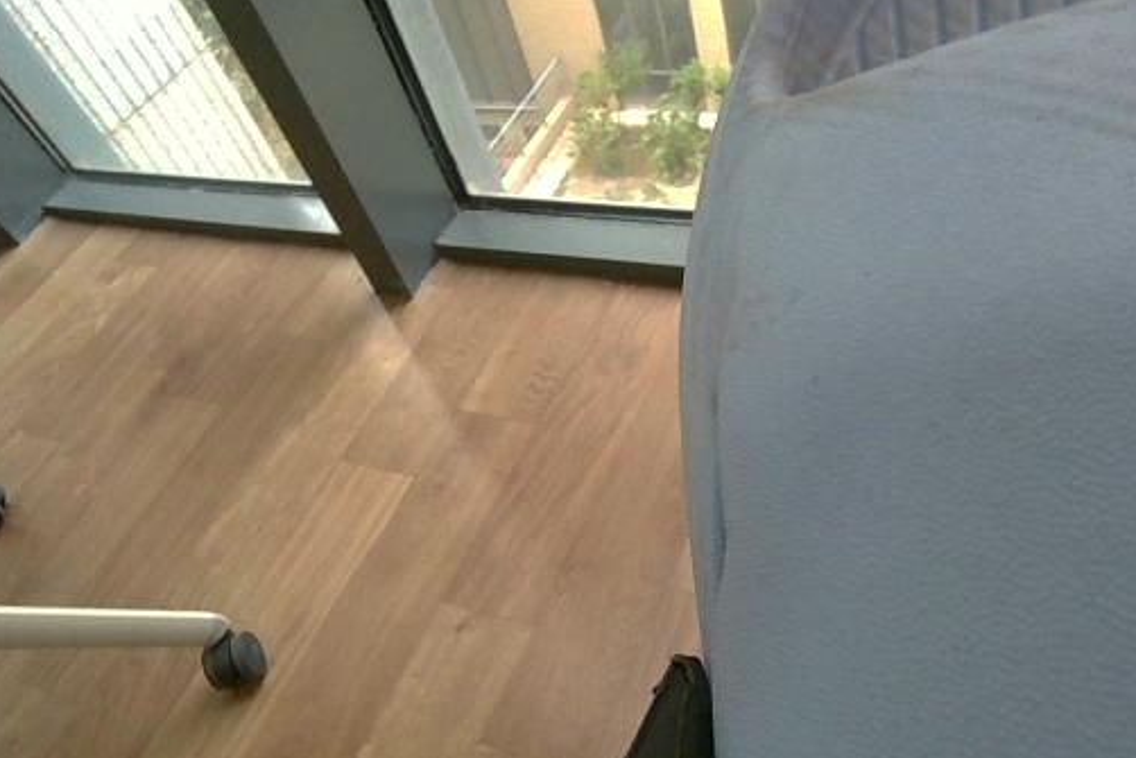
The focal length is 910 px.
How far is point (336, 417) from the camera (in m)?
1.07
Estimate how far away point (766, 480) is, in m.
0.08
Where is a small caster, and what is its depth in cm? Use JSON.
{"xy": [234, 664], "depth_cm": 84.1}
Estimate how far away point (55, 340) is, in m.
1.32
